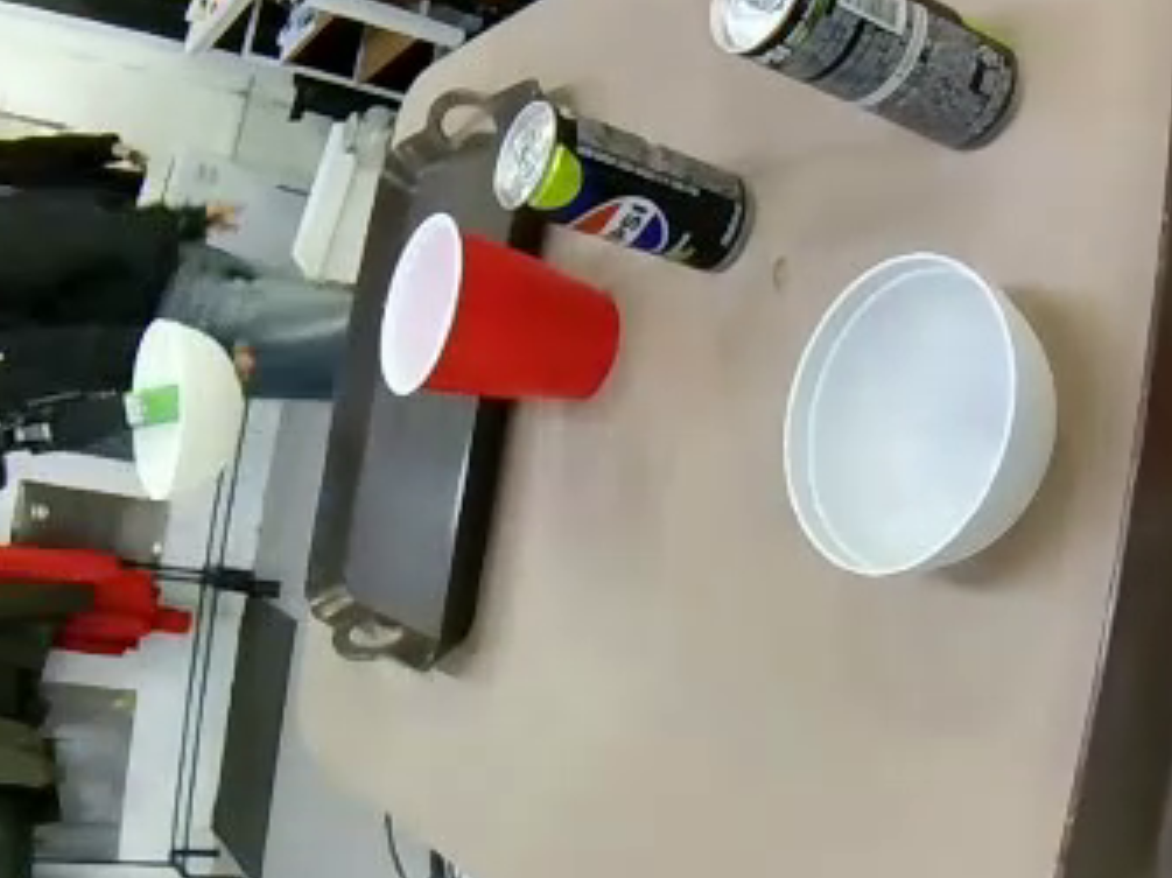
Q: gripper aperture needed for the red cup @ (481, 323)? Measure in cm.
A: 7.8 centimetres
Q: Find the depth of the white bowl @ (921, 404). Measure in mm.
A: 471 millimetres
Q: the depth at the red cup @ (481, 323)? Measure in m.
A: 0.611 metres
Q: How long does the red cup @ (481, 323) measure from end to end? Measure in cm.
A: 12.4 centimetres
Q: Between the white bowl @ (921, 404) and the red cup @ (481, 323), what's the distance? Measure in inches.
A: 9.6 inches
